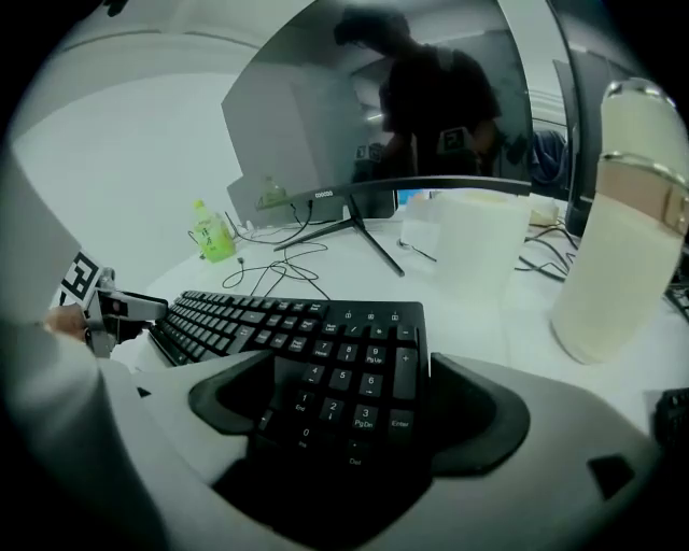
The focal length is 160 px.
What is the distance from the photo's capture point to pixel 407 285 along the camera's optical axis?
0.196 meters

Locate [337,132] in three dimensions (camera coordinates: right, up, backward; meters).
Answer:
(-0.012, 0.212, -0.199)

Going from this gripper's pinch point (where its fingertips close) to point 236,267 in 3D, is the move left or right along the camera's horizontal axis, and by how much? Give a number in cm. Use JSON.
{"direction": "left", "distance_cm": 27.1}

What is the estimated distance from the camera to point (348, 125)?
0.607 ft

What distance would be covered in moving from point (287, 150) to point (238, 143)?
21.3 cm

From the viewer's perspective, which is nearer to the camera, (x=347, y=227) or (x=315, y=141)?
(x=315, y=141)

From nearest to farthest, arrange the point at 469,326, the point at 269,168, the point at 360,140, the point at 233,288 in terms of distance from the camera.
the point at 469,326 < the point at 360,140 < the point at 233,288 < the point at 269,168

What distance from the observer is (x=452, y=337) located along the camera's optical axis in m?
0.125

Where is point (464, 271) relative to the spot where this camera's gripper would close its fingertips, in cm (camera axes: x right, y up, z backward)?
(15.9, 5.6, -7.5)

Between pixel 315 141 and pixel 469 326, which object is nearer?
pixel 469 326

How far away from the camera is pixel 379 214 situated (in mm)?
427

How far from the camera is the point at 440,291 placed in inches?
6.94

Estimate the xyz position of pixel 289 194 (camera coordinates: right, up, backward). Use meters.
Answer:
(-0.130, 0.183, -0.340)

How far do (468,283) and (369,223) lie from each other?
0.993 ft

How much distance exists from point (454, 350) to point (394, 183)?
0.718 feet

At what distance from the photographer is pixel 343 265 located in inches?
10.41

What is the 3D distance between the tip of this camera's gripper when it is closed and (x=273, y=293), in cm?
16.9

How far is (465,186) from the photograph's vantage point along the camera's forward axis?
0.162 meters

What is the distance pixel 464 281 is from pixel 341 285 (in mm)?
159

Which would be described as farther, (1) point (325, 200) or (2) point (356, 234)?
(1) point (325, 200)

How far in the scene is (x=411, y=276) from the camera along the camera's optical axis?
8.23 inches

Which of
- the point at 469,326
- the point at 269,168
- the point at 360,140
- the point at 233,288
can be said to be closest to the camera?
the point at 469,326

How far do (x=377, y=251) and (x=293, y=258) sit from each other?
0.170 m

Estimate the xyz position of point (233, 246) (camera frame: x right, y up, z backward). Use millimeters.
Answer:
(-371, 89, -469)

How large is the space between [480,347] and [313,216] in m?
0.534

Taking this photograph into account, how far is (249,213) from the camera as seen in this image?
2.222 feet
